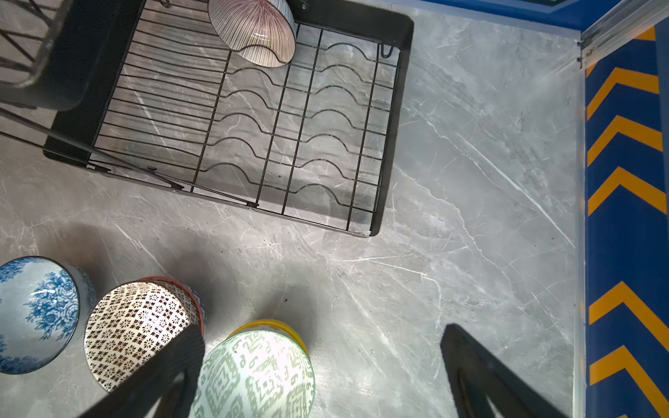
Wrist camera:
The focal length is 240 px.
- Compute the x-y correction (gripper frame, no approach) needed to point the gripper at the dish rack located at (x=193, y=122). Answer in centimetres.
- 19.5 cm to the left / 2.8 cm up
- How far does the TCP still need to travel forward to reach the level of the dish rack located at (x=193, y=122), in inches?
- ~12.1 in
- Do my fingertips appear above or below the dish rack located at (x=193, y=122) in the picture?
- below
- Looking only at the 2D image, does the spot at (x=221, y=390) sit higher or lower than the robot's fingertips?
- lower
